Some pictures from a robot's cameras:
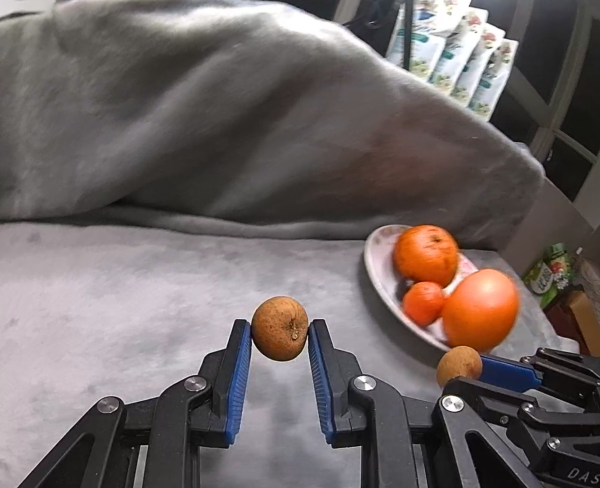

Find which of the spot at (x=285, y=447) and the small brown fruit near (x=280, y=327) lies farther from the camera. the spot at (x=285, y=447)
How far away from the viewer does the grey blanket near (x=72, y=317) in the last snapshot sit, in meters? 0.148 m
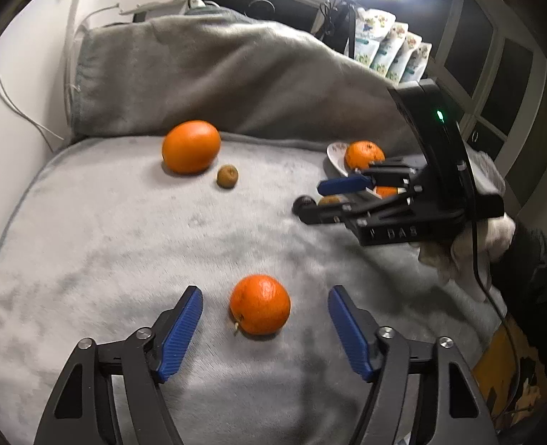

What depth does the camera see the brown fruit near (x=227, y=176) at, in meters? 0.238 m
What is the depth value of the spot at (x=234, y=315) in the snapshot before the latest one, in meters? 0.202 m
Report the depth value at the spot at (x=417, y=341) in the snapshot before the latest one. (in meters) 0.239 m
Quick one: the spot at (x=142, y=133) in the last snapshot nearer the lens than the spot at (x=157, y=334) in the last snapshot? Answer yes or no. no
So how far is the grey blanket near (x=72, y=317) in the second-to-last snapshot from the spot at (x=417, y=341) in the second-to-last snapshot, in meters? 0.278 m
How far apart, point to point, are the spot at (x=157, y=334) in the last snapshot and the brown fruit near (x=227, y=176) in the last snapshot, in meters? 0.192 m
